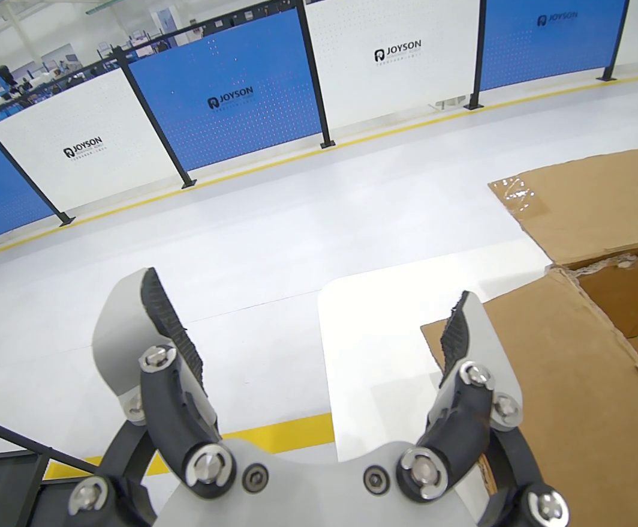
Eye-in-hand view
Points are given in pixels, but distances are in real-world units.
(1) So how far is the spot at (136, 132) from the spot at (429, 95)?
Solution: ~269.0 centimeters.
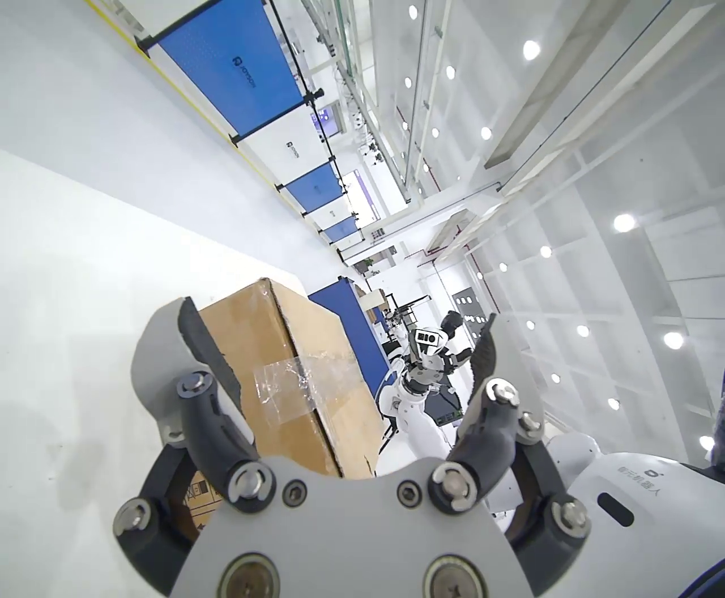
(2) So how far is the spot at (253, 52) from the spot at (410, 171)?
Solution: ~599.8 centimeters.
